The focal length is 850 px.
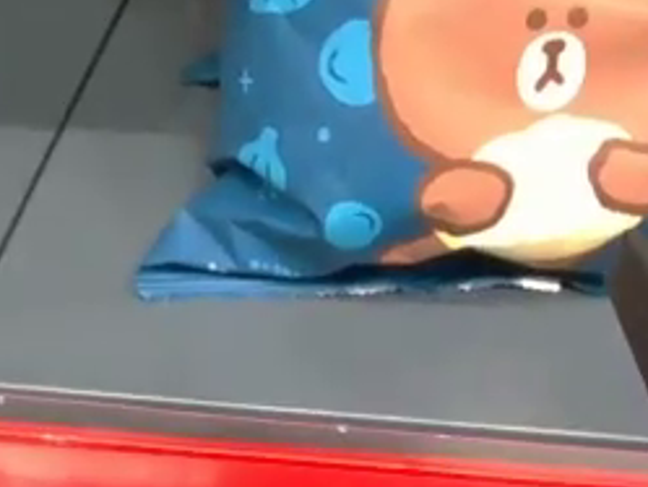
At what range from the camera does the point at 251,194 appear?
0.25 m

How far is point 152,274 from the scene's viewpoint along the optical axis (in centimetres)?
25.3

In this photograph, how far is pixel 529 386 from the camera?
23.4 cm

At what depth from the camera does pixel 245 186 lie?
25.1cm

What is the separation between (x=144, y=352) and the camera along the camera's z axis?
23.2 cm

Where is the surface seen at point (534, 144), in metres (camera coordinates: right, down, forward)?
(0.052, -0.025, 0.223)

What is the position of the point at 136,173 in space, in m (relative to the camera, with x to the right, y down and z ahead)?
(-0.069, -0.026, 0.306)

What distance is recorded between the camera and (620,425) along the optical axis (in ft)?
0.74

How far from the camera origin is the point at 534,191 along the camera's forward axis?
0.746 ft

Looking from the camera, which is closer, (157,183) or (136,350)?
(136,350)

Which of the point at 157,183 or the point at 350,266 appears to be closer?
the point at 350,266

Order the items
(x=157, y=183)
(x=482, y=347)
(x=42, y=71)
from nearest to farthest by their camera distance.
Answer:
(x=482, y=347) < (x=157, y=183) < (x=42, y=71)

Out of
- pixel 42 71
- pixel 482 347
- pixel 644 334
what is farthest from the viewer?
pixel 42 71

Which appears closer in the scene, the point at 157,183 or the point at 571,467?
the point at 571,467

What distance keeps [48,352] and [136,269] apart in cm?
4.3

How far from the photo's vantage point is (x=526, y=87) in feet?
0.71

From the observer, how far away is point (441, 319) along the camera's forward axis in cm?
25.4

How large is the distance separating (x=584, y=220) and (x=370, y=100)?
6.6 centimetres

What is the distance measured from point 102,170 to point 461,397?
0.16 metres

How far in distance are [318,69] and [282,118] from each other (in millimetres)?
17

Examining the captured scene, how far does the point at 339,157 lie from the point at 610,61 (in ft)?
0.23

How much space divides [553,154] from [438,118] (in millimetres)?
31

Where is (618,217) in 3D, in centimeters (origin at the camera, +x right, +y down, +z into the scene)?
(7.6, -0.7, 23.3)
